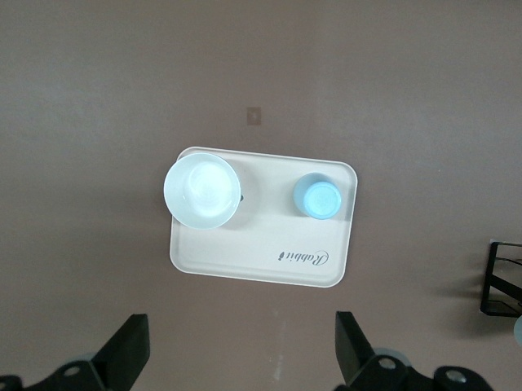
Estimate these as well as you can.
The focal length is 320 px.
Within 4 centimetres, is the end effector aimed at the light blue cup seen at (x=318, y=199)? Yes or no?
No
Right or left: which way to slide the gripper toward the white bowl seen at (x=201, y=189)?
Left
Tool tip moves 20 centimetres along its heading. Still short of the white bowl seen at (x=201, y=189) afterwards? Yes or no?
Yes
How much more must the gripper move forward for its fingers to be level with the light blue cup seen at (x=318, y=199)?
Approx. 11.4 inches
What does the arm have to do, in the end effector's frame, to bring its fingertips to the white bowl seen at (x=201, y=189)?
Left by 3.6 inches, up by 1.8 inches, forward by 14.4 inches
